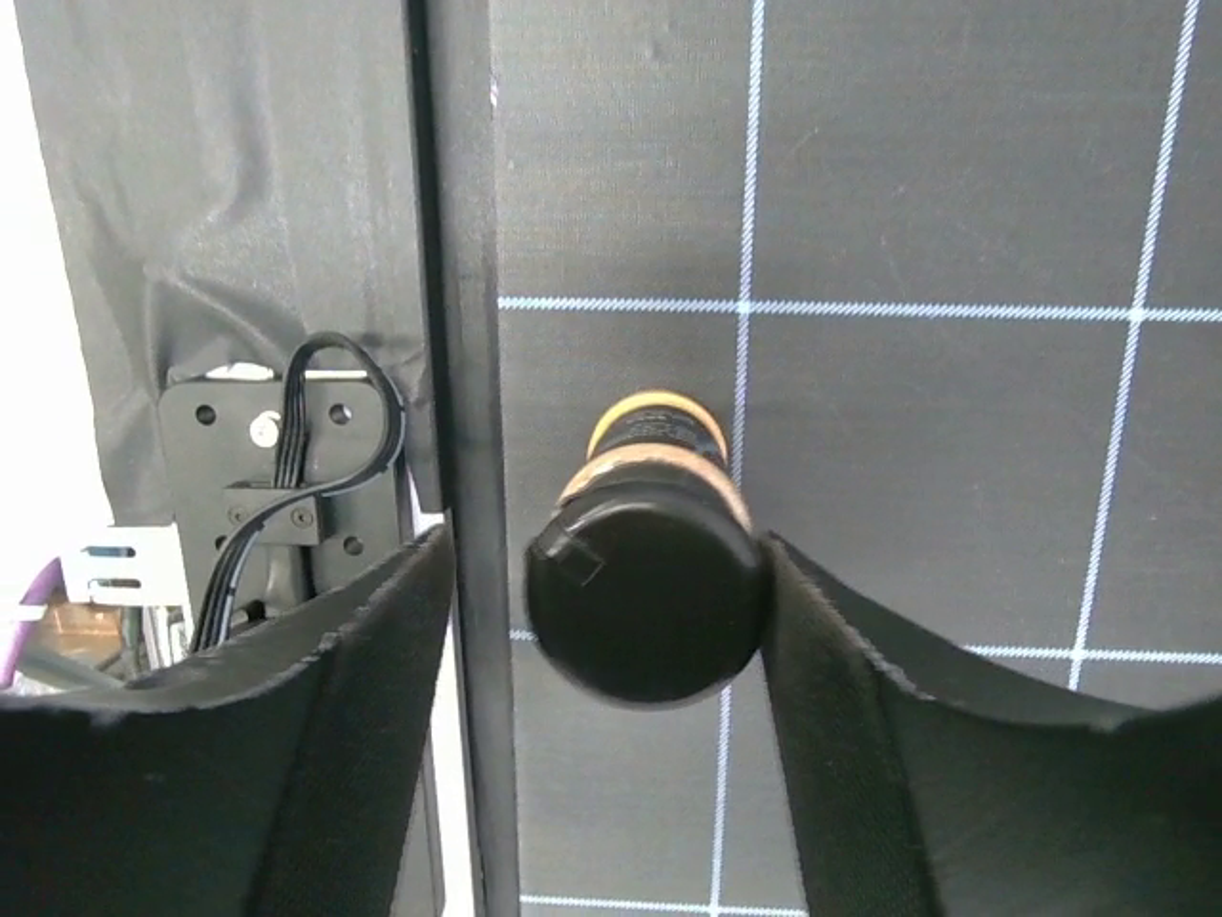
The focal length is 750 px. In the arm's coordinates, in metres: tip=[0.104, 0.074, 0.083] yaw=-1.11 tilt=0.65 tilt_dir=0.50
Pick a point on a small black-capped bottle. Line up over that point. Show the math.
Small black-capped bottle: pixel (646, 583)
Where the gripper would land: (599, 547)
Error right in the image: about 0.009 m
Error up in the image: about 0.004 m
Image right, in the arm's axes = (cos(yaw), sin(yaw)) = (cos(-1.11), sin(-1.11)) = (0.445, -0.896)
Image up, in the arm's axes = (-sin(yaw), cos(yaw)) = (0.896, 0.445)
Move = error right * image right + error up * image up = 0.009 * (0.445, -0.896) + 0.004 * (0.896, 0.445) = (0.008, -0.006) m
New position = tip + move = (0.104, 0.074) + (0.008, -0.006) = (0.112, 0.068) m
Distance to move = sqrt(0.008^2 + (-0.006)^2) = 0.010 m
Lined up already (within 0.02 m)? 0.010 < 0.02, so yes
